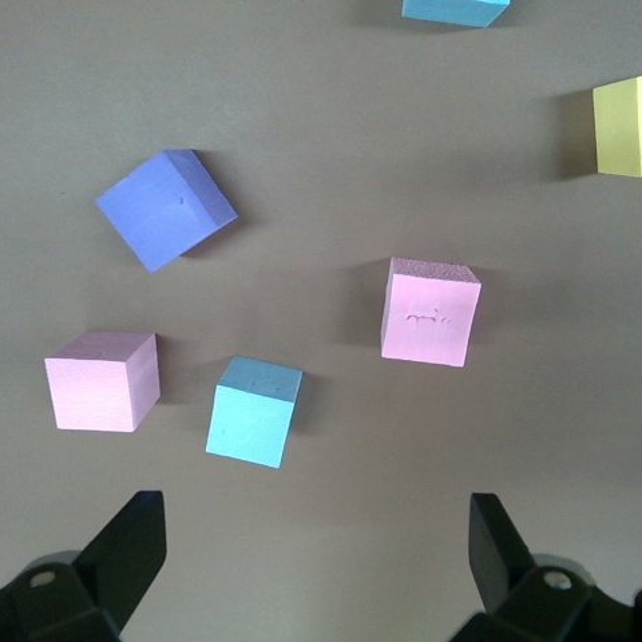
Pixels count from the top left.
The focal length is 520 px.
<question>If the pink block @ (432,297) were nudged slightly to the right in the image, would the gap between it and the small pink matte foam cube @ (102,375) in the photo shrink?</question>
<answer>no</answer>
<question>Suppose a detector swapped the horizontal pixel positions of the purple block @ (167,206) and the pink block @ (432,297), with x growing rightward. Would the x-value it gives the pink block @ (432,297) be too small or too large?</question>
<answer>too small</answer>
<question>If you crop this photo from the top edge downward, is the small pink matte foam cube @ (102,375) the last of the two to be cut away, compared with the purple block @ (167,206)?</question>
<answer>yes</answer>
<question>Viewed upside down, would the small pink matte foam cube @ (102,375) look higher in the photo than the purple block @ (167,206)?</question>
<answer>yes</answer>
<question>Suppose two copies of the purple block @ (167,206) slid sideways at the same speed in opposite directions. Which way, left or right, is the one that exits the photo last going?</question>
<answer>right</answer>
